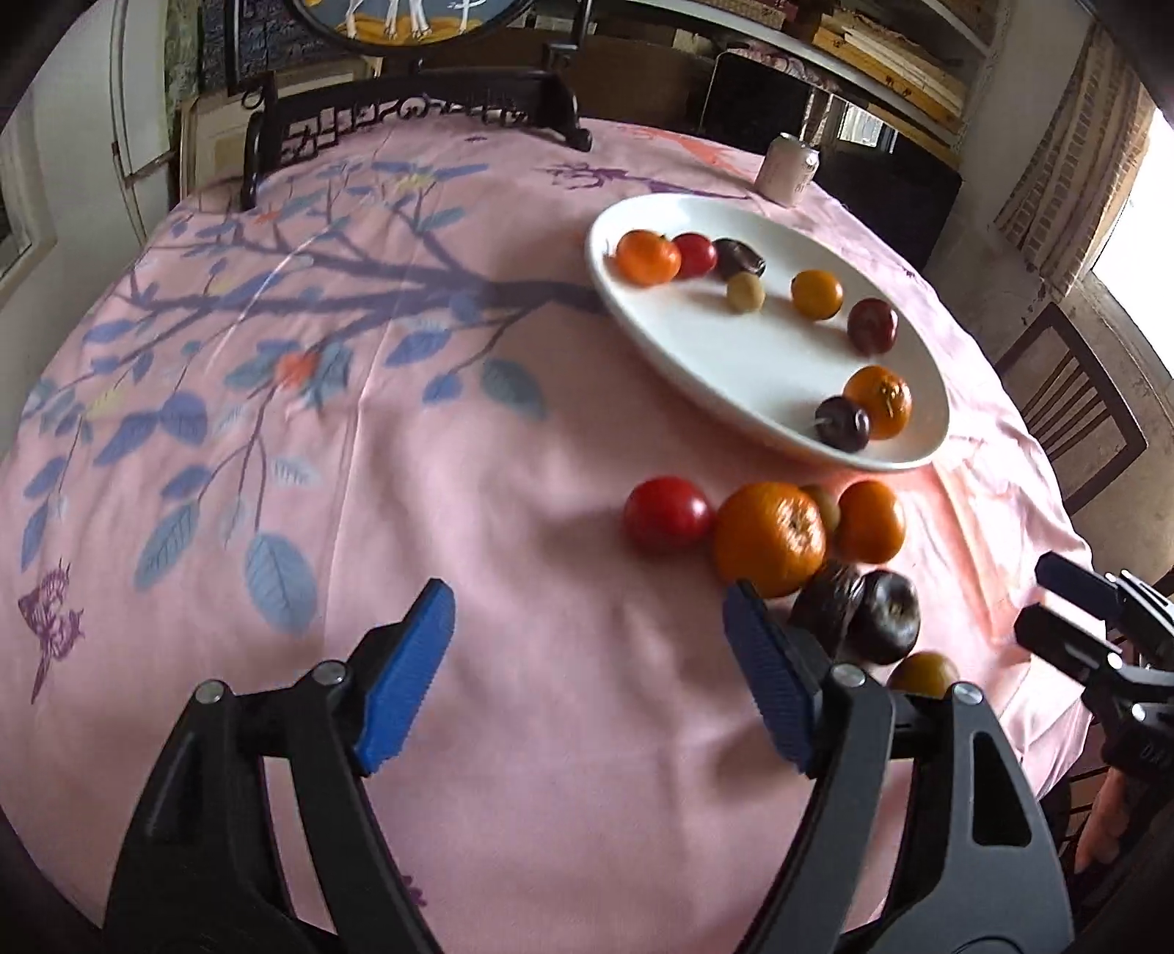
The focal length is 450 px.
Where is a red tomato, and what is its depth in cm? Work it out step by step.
Pixel: (666, 511)
Endpoints: (623, 524), (709, 503)
Size in pixels = sqrt((709 - 623)^2 + (524 - 503)^2) = 89 px
Actual size ≈ 3.2 cm
Distance from the camera = focal length * actual size / size in pixels = 450 * 3.2 / 89 = 16.2 cm
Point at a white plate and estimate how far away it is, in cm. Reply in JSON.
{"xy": [764, 369], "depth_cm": 23.8}
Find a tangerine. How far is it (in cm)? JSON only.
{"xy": [768, 531], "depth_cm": 14.5}
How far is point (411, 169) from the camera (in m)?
0.329
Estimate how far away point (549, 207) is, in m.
0.304
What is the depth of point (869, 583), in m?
0.156
